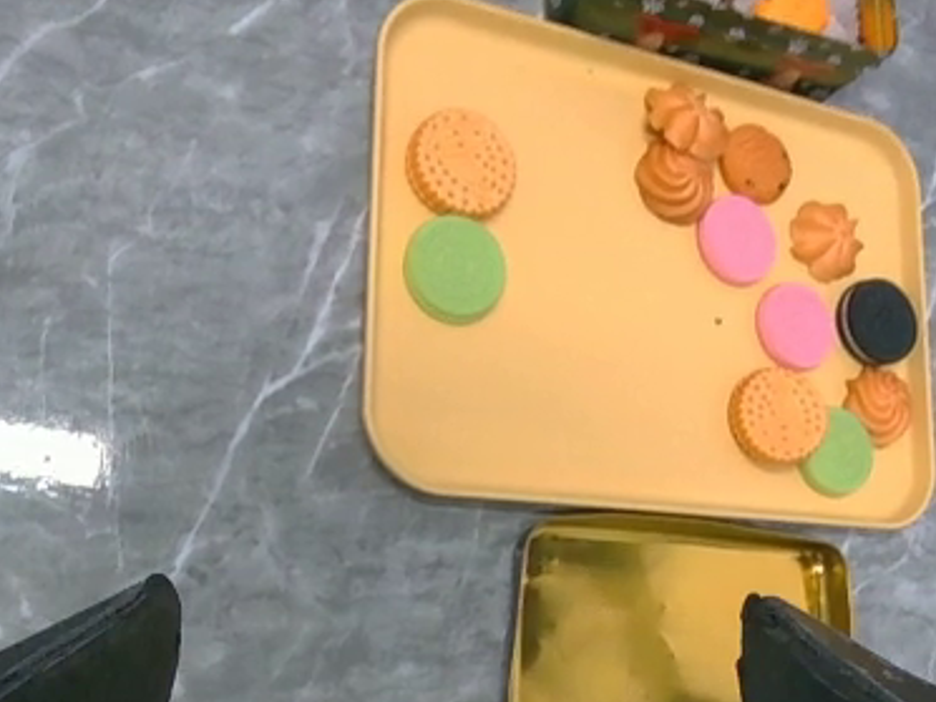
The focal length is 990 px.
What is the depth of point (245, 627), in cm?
37.0
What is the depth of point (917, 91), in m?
0.563
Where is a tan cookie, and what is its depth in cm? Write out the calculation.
Location: (461, 159)
Endpoints: (410, 156), (515, 168)
Size in the image = √((515 − 410)² + (168 − 156)²) = 106 px
Real size ≈ 4.7 cm
Distance from the camera = focal length × real size / size in the image = 990 × 4.7 / 106 = 43.9 cm
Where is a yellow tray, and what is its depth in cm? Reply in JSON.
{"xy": [585, 398], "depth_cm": 44.0}
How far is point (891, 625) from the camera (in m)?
0.502
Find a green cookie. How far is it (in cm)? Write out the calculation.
Location: (456, 260)
Endpoints: (455, 217), (455, 323)
Size in the image = 323 − 217 = 106 px
Real size ≈ 4.6 cm
Distance from the camera = focal length × real size / size in the image = 990 × 4.6 / 106 = 43.0 cm
